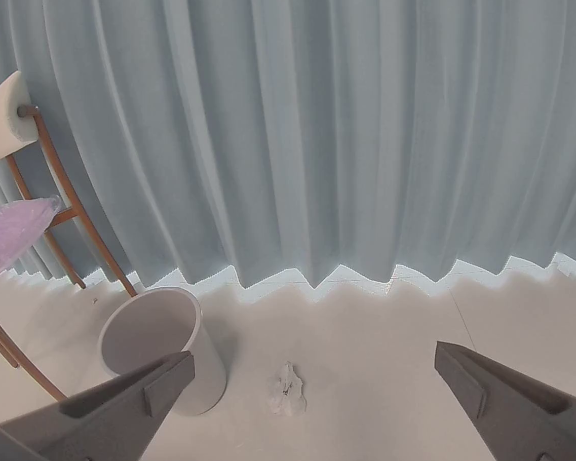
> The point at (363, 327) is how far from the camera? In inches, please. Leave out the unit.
29.1
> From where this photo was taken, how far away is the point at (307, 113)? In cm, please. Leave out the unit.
53.1
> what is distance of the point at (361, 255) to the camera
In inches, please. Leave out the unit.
32.7
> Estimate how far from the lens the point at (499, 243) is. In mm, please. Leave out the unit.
700
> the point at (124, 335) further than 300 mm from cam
Yes
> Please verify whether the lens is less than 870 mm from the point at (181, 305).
Yes
